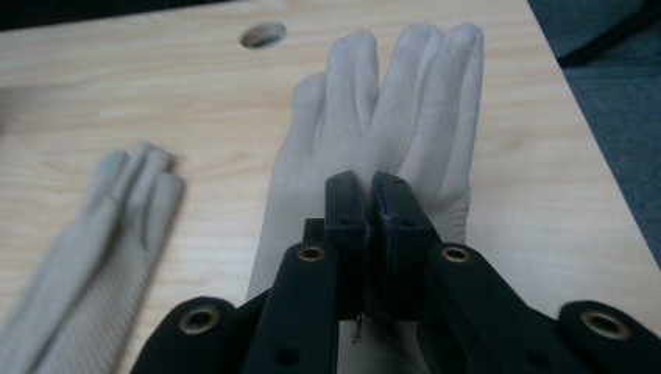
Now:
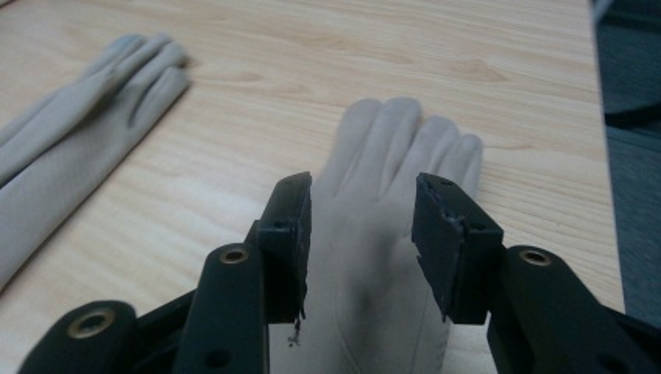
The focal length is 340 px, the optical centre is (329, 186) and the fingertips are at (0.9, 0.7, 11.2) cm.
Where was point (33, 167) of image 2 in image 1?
[68, 330]
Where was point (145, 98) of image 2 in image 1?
[150, 214]
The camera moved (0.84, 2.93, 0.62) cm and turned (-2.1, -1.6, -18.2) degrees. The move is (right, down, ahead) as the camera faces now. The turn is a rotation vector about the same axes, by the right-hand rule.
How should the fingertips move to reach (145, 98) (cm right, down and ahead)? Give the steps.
In image 1: (150, 214)
Lens distortion: small
Without the rotation = (150, 214) rotated by (2.1, 1.6, 18.2) degrees = (164, 146)
Shift in y = 146 - 98 = 48 px
Pixels from centre = 146 - 186 = -40 px
Depth = (focal length * move down - pixels from centre * move ahead) / shift = (340 * 2.93 - (-40) * 0.62) / 48 = (996.2 - (-24.8)) / 48 = 1021 / 48 = 21.3 cm
Right of the camera = (x - centre x) * depth / focal length = (145 - 329) * 21.3 / 340 = -11.5 cm
Down from the camera = (y - centre y) * depth / focal length = (98 - 186) * 21.3 / 340 = -5.5 cm
From the fingertips = (right, down, depth) - fingertips = (-11.5, -5.5, 21.3) - (0.9, 0.7, 11.2) = (-12.4, -6.2, 10.1) cm
Would closing now pinch that exact spot? no
